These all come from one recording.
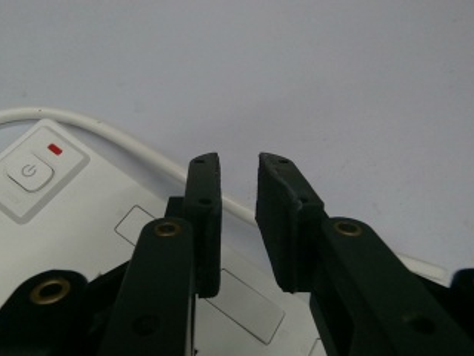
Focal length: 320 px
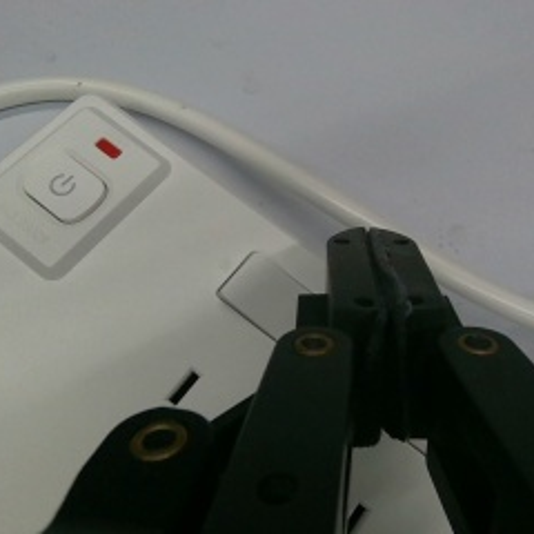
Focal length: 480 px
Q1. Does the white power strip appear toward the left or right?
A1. left

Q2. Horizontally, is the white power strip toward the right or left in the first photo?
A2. left

